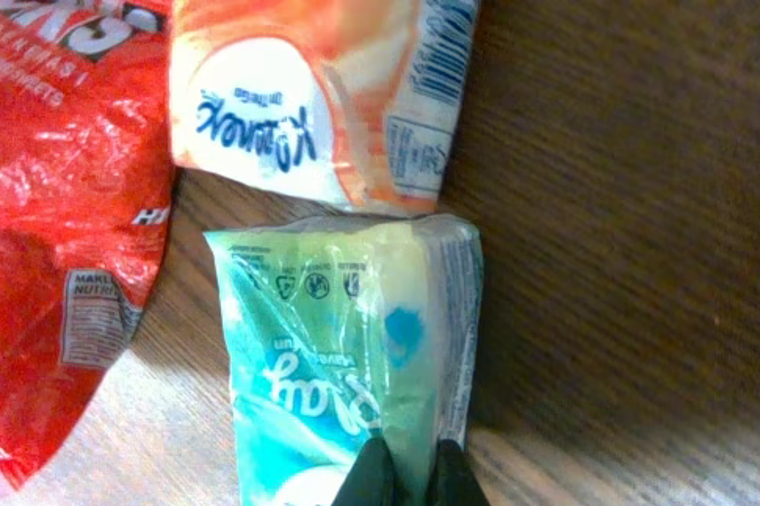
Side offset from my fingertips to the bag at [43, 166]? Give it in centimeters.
left by 8.3 centimeters
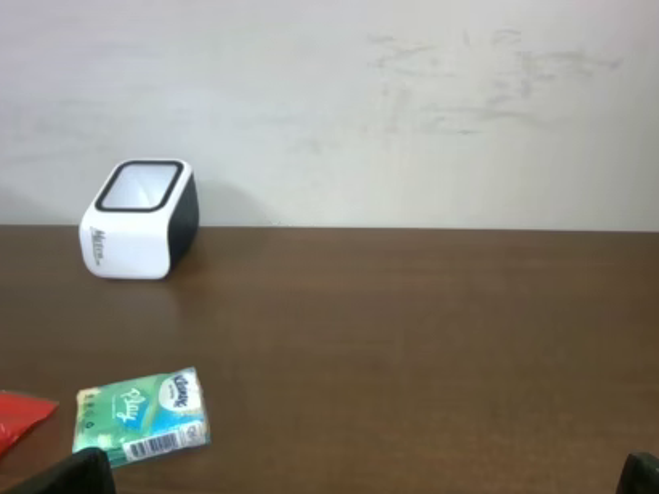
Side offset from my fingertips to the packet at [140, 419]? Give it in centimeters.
left by 13.5 centimeters
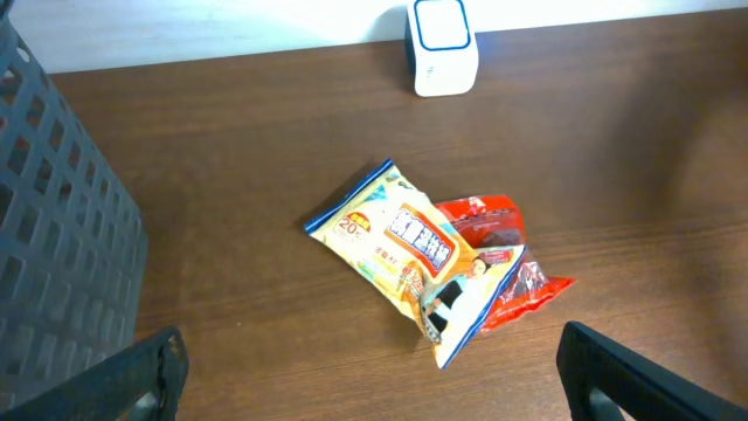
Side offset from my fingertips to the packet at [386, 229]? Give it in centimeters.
right by 1.2 centimeters
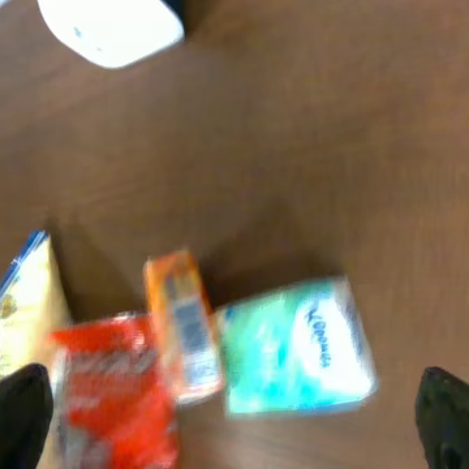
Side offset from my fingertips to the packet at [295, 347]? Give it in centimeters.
right by 2.9 centimeters
